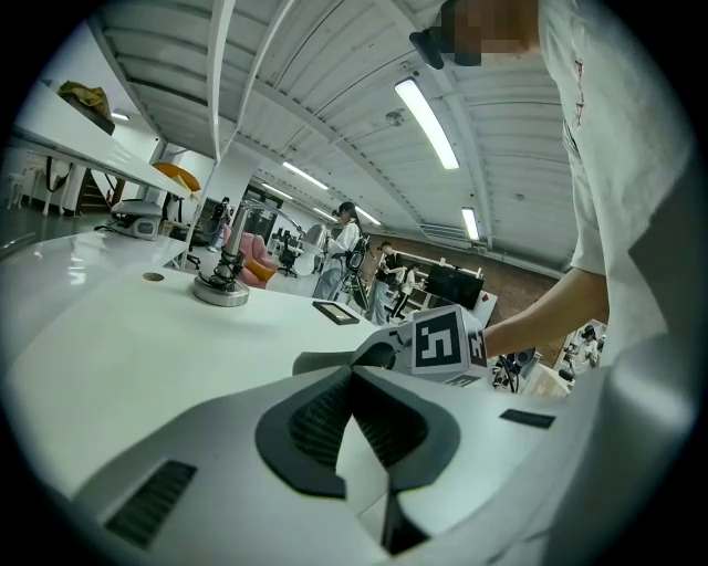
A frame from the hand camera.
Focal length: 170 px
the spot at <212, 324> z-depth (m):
0.26
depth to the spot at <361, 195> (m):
4.34
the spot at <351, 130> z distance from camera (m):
2.09
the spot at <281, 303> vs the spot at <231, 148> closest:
spot at <281, 303>
